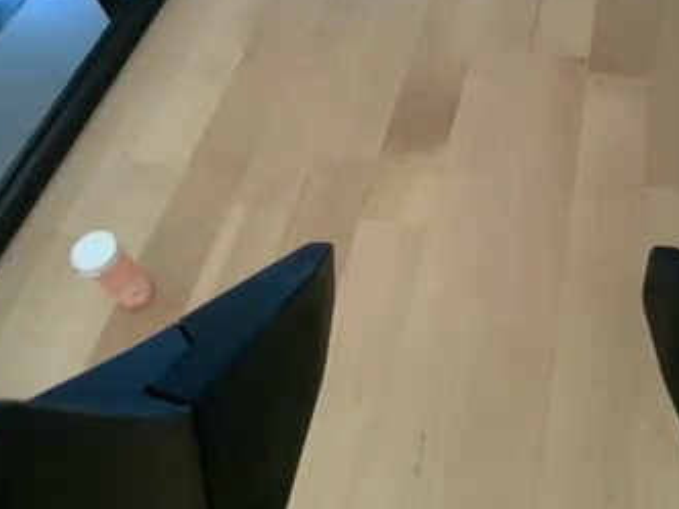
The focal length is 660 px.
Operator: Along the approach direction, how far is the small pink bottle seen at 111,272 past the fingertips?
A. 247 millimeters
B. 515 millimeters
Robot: A
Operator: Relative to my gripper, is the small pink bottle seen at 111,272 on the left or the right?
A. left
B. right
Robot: A
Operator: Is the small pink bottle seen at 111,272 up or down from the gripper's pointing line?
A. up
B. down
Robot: B
